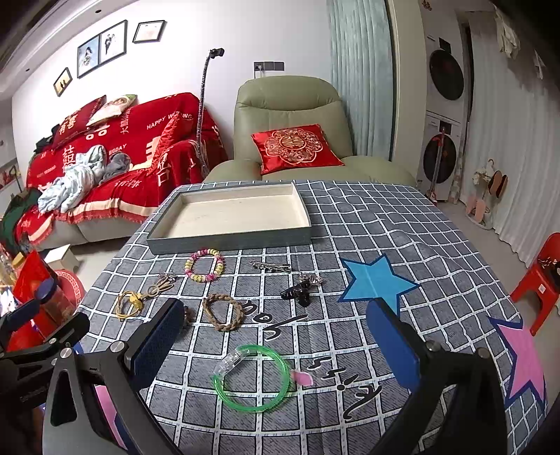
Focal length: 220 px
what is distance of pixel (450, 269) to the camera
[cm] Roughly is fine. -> The depth is 27 centimeters.
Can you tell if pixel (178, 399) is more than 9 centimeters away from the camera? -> yes
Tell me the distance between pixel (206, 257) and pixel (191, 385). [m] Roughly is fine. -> About 0.21 meters apart.
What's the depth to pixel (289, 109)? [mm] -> About 1217 millimeters.
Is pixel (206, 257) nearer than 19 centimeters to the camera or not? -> no
